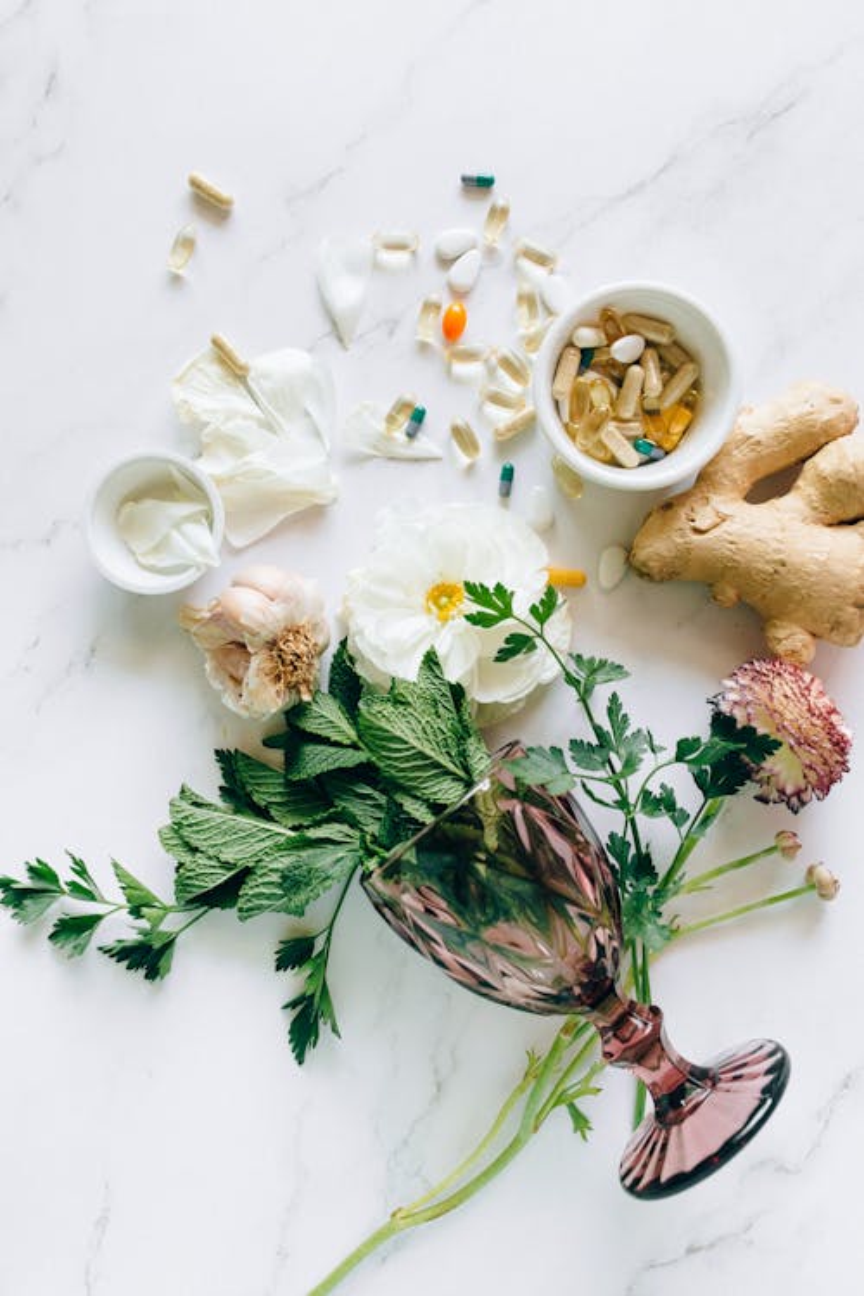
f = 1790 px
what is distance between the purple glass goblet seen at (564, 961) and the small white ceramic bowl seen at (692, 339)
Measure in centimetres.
25.4 centimeters

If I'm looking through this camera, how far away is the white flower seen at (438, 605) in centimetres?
71.5 centimeters

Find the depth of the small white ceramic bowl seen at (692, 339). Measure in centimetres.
72.0 centimeters

